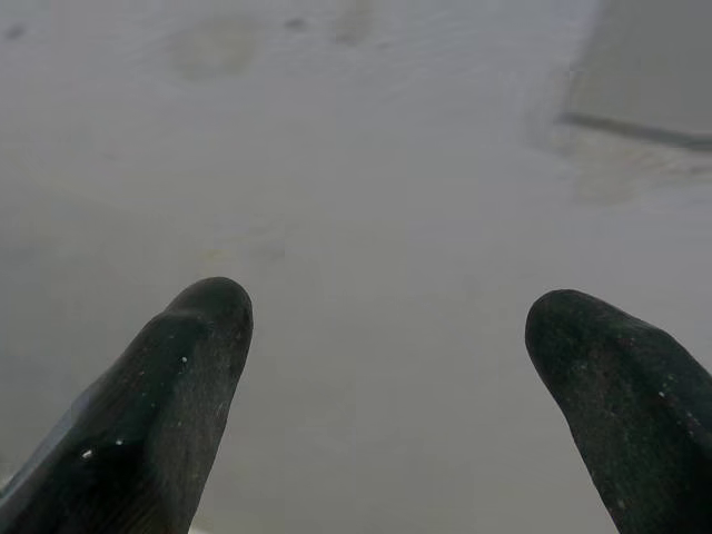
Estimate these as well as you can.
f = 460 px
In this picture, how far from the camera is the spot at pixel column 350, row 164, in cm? approximately 34 cm
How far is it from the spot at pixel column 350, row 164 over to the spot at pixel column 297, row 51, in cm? approximately 8 cm
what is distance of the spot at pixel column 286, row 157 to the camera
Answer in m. approximately 0.35 m
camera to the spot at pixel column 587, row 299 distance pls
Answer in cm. approximately 9 cm
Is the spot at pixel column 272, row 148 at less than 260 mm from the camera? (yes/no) no
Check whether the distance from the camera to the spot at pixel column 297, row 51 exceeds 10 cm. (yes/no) yes
